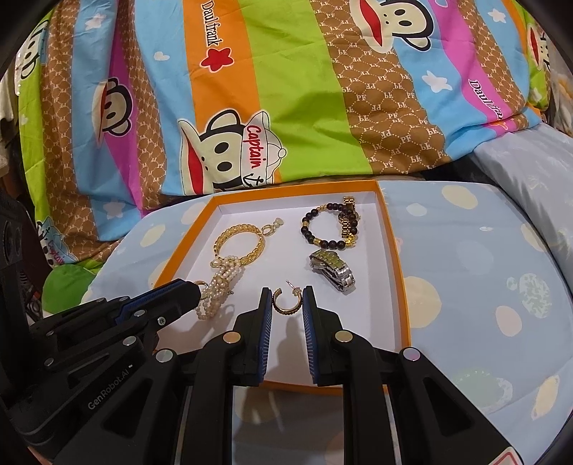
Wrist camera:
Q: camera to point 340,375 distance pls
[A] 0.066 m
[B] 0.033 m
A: A
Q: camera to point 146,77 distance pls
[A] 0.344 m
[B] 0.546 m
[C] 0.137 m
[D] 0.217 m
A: A
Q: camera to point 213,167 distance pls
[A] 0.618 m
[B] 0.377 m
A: B
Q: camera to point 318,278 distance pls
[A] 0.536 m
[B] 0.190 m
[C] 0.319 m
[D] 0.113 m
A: B
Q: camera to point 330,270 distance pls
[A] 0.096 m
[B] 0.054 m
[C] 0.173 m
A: C
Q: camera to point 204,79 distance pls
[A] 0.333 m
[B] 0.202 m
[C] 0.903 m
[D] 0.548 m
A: A
